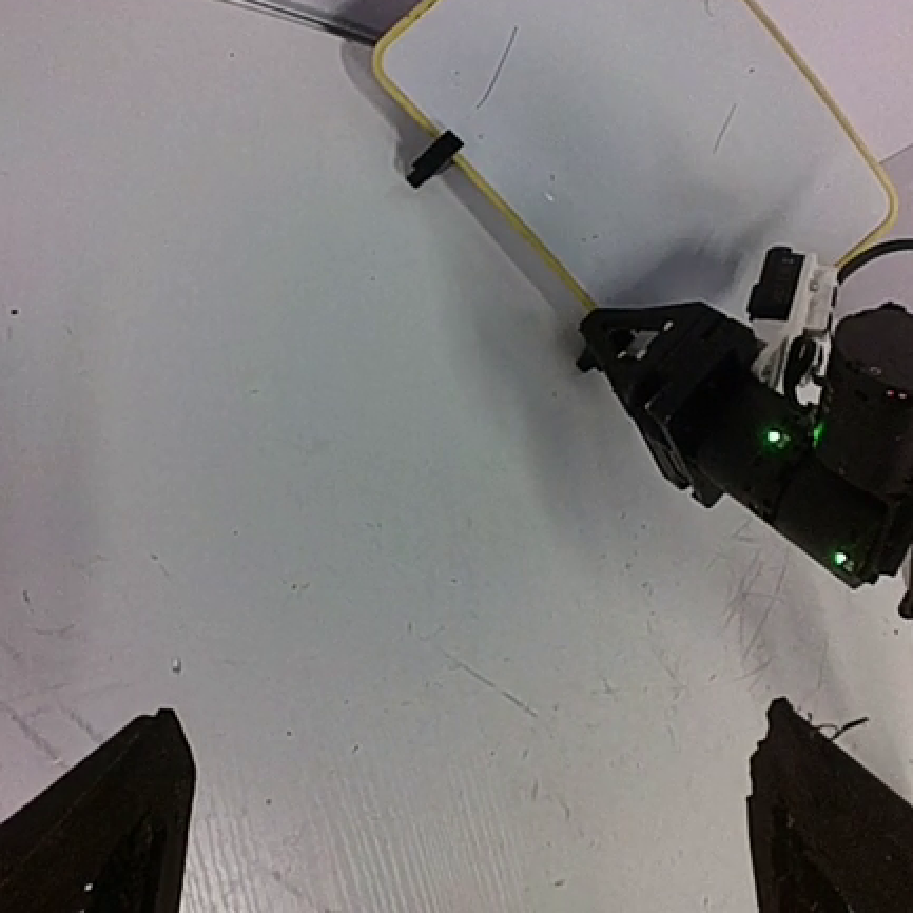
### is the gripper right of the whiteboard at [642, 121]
no

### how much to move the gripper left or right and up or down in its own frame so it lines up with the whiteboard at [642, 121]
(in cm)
You'd move 9.9 centimeters right and 6.2 centimeters up.

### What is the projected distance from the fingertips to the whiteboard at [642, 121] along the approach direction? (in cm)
The whiteboard at [642, 121]: 37.5 centimeters.

